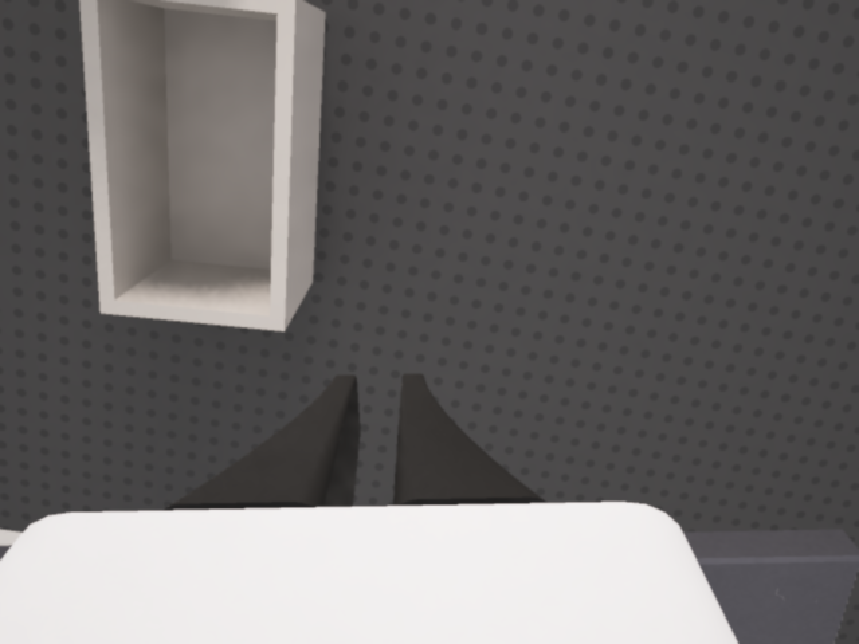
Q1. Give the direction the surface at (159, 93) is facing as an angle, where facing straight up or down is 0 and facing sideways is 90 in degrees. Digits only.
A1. 90

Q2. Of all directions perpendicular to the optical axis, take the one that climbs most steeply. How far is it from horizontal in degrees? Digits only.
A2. 20

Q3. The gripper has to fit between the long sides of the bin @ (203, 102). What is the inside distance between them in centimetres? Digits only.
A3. 7.2

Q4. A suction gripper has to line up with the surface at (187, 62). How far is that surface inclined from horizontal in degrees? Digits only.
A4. 0

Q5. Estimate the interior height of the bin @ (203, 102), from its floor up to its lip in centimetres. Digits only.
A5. 7.2

